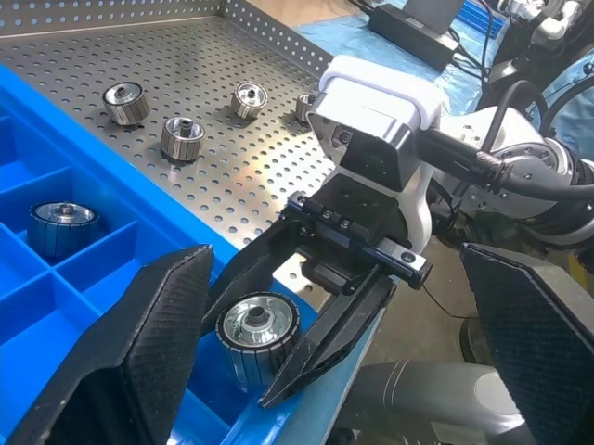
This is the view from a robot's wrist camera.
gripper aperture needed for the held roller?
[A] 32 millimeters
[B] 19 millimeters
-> [A] 32 millimeters
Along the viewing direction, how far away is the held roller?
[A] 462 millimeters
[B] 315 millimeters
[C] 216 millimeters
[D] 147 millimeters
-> [D] 147 millimeters
